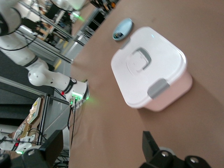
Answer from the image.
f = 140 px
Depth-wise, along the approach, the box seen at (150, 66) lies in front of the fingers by 310 mm.
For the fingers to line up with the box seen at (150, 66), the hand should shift 142 mm right.
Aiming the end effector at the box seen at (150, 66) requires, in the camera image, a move up.
